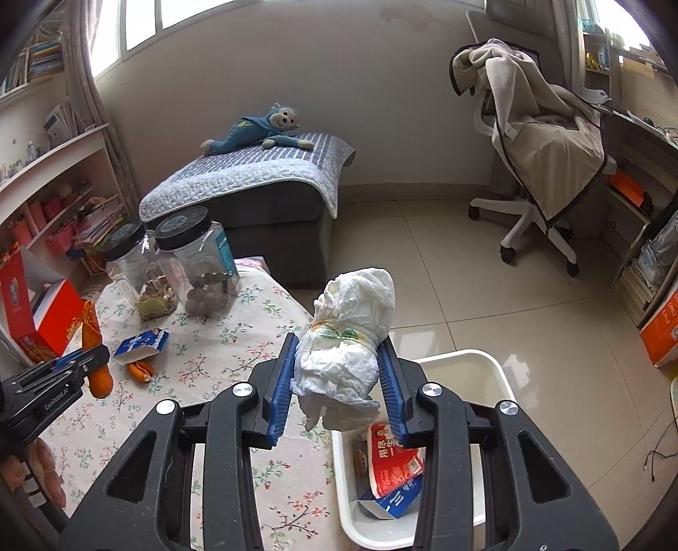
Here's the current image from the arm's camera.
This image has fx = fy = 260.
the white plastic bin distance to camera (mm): 292
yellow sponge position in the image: can't see any yellow sponge
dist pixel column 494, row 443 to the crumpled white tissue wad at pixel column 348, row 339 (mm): 65
